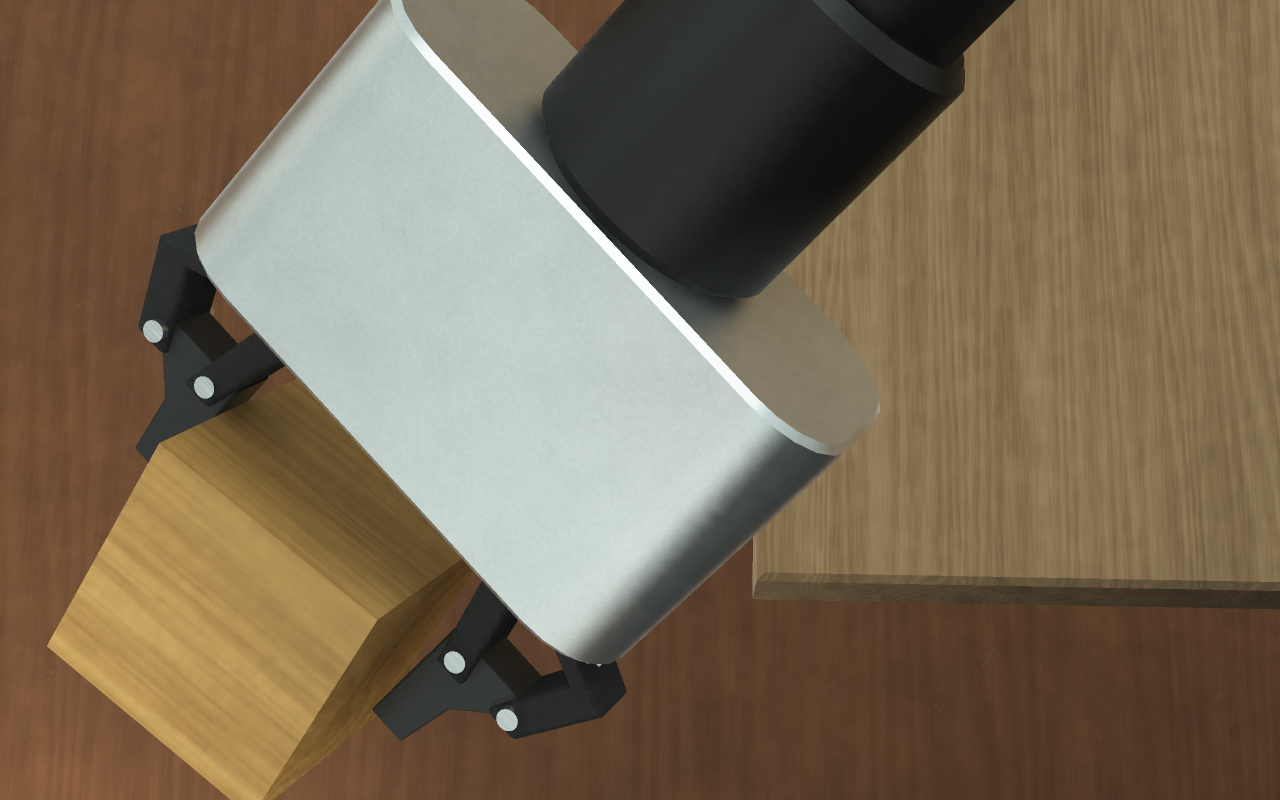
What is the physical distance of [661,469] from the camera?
0.365m

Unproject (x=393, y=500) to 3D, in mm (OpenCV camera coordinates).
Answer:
(-50, 20, 430)

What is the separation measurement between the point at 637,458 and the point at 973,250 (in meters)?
0.245

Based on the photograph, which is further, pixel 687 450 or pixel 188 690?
pixel 188 690

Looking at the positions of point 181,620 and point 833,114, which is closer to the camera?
point 833,114

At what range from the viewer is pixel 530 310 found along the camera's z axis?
1.202 ft

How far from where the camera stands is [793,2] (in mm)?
337

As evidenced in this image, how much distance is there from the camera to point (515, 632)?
52.62 inches

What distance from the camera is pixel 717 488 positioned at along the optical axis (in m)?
0.364

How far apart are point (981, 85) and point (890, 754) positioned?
77.8 centimetres

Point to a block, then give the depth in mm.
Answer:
[259,594], 402 mm

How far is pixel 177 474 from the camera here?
40.2 cm

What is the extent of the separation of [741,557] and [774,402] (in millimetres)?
994

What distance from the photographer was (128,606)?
0.414 metres

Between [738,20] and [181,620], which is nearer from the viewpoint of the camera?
[738,20]

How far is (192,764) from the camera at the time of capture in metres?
0.418

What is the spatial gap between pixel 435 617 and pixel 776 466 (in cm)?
11.1

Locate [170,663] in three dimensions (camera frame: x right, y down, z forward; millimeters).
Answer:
(-91, 51, 414)
